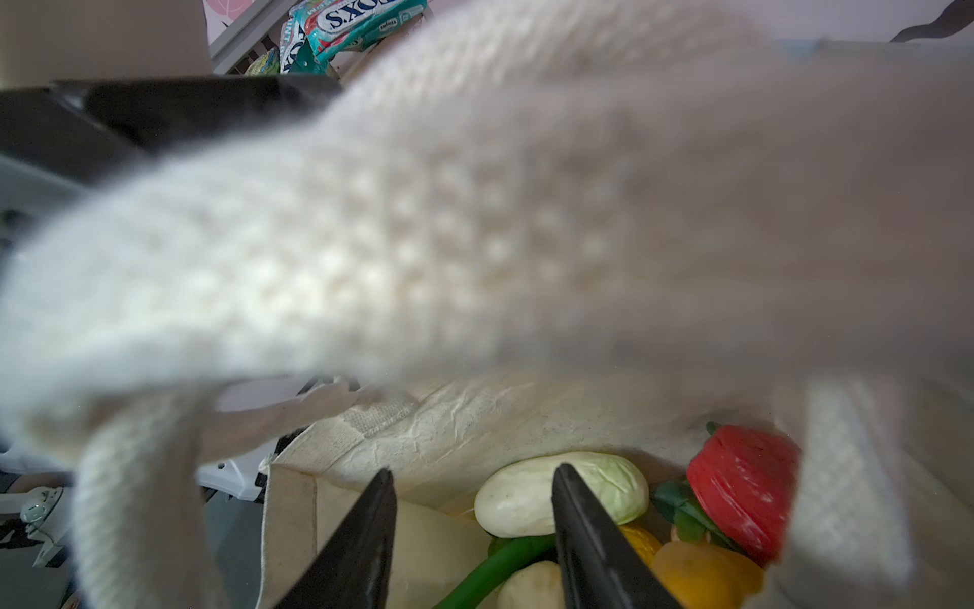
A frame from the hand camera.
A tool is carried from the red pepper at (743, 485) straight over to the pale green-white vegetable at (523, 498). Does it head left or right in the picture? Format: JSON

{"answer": "left"}

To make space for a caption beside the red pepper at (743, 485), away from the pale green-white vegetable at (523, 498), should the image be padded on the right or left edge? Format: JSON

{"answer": "right"}

